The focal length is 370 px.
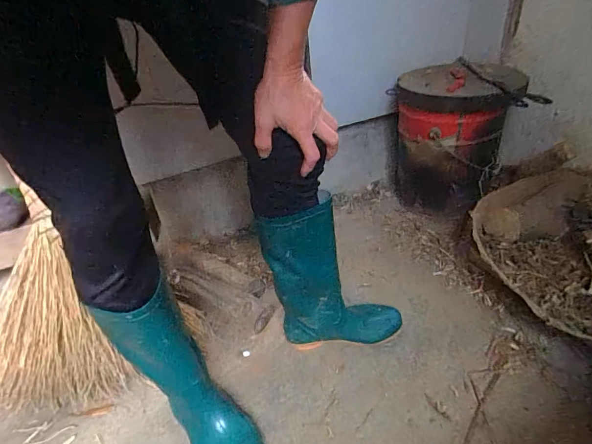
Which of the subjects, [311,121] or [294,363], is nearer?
[311,121]

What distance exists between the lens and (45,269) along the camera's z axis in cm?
70.8

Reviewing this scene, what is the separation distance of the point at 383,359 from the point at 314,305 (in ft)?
0.607

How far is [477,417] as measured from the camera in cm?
61.6

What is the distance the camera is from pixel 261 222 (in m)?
0.635

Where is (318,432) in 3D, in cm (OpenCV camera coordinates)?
(3.8, 35.5, 62.9)

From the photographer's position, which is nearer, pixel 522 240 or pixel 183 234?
pixel 522 240

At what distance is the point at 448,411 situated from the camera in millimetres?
633

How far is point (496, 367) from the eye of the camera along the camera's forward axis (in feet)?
2.271

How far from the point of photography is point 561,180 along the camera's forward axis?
0.894 metres

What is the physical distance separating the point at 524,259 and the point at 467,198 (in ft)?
0.729

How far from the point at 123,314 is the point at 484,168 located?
92.7cm

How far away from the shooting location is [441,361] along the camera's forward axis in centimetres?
72.4

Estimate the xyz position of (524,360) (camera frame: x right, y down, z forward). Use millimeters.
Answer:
(427, 258, 696)

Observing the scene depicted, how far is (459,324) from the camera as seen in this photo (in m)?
0.788

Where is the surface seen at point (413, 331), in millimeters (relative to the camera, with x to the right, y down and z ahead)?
(249, 233, 791)

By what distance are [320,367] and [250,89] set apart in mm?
526

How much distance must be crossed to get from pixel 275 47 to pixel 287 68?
0.029 m

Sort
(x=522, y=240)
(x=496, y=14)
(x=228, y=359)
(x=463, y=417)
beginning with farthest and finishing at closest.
1. (x=496, y=14)
2. (x=522, y=240)
3. (x=228, y=359)
4. (x=463, y=417)

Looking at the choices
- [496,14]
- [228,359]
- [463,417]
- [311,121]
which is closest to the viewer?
[311,121]

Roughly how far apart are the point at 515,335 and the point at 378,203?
0.563m

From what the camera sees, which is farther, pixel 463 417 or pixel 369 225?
pixel 369 225

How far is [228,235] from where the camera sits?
1084mm
